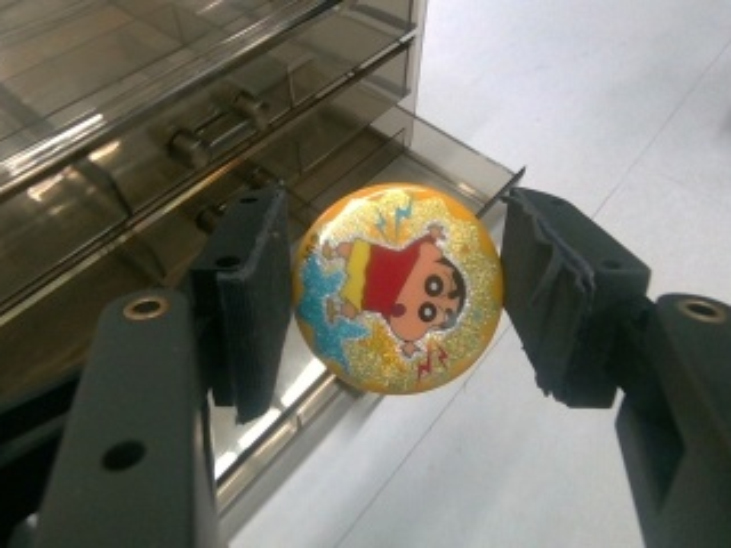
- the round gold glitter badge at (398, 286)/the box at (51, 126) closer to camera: round gold glitter badge
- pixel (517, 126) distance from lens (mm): 296
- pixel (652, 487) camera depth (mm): 70
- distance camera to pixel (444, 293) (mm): 96
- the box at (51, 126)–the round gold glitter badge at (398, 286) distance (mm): 107
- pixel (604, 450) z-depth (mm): 187
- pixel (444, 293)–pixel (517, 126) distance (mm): 233
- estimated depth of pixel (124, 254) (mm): 162
